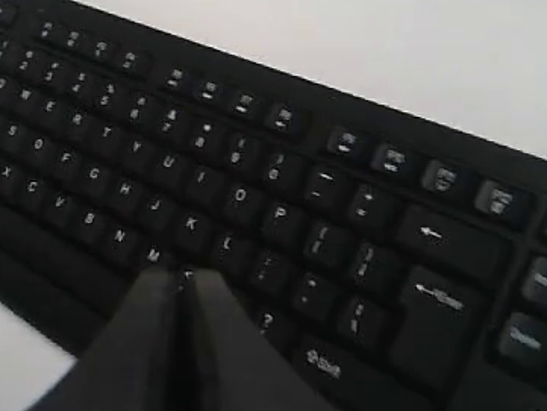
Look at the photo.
(1) Please report the distance between the fingertips and the keyboard at pixel 455,284. [metres] No need to be exact.
Solution: 0.16 m
